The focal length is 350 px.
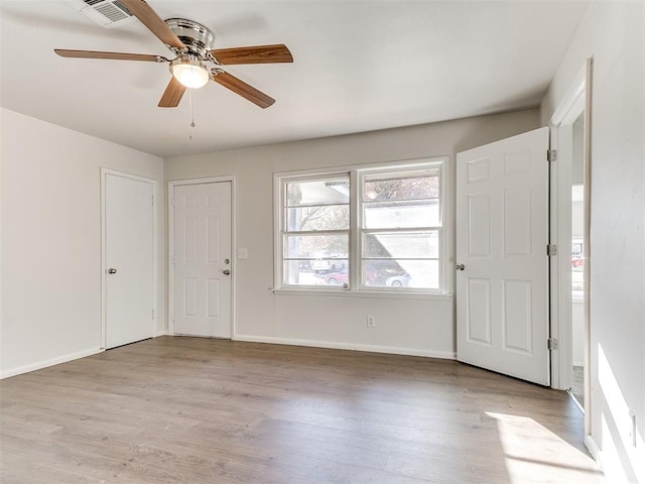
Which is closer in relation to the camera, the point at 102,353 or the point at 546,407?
the point at 546,407

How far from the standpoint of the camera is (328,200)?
4.04 meters

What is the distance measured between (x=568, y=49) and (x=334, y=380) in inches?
114

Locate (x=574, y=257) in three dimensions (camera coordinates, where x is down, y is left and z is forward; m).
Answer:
(0.16, -2.61, 3.59)

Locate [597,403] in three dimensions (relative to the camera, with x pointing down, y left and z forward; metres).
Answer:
(0.83, -1.42, 1.79)

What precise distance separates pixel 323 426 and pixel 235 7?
2.44m

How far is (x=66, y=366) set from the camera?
3.38 m

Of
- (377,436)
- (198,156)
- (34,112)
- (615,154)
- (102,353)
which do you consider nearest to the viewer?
(615,154)

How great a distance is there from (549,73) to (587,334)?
185cm

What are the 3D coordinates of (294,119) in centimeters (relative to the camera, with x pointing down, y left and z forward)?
(-119, 27, 338)

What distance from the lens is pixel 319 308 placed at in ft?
13.0

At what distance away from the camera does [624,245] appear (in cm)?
144

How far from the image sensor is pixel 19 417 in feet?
7.57

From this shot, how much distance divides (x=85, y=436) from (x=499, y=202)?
345cm

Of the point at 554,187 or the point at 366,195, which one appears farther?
the point at 366,195

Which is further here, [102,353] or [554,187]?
[102,353]

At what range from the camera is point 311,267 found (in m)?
4.09

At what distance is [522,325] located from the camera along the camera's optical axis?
2859 millimetres

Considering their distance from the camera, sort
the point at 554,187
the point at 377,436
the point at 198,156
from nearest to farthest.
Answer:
the point at 377,436
the point at 554,187
the point at 198,156

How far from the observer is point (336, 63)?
235 centimetres

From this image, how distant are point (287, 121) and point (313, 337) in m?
2.37

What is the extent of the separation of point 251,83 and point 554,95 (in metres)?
2.28

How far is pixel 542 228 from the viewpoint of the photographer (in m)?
2.72
